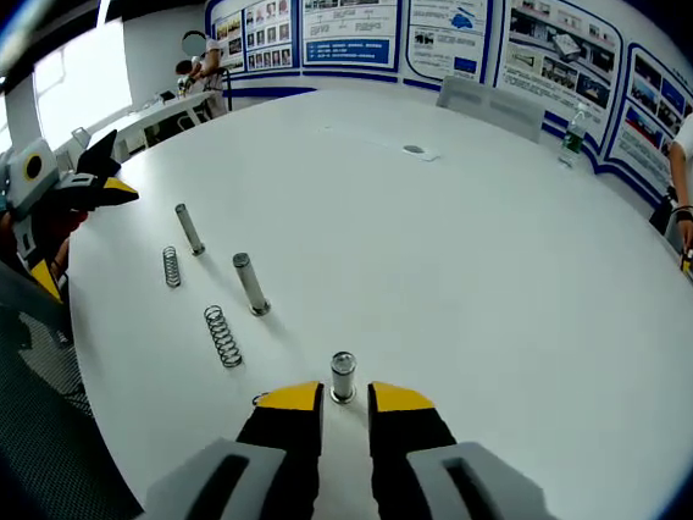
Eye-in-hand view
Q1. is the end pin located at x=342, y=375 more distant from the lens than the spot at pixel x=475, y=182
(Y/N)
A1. N

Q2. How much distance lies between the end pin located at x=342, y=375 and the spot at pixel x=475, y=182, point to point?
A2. approximately 38.3 cm

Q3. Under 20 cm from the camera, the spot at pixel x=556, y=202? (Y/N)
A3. N

